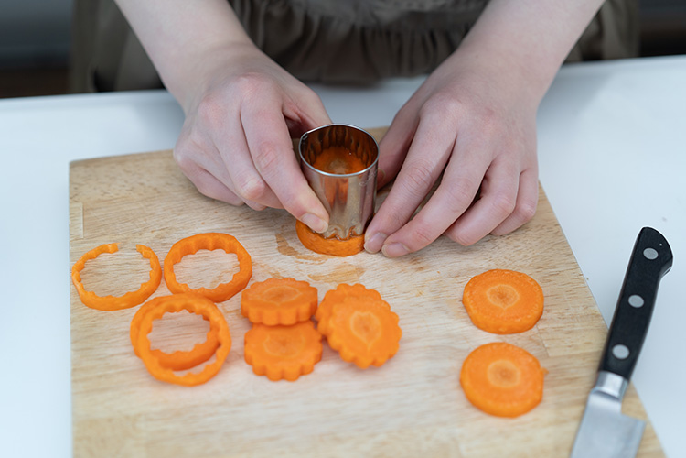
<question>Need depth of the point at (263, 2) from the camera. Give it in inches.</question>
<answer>23.2 inches.</answer>
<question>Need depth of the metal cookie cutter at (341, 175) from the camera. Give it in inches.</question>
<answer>18.3 inches.</answer>
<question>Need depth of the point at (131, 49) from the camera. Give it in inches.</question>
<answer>24.4 inches.</answer>
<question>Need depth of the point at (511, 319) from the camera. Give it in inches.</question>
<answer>18.5 inches.</answer>
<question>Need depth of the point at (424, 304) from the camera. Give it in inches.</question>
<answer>19.1 inches.</answer>
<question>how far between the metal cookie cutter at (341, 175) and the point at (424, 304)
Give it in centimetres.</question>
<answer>7.4 centimetres.</answer>
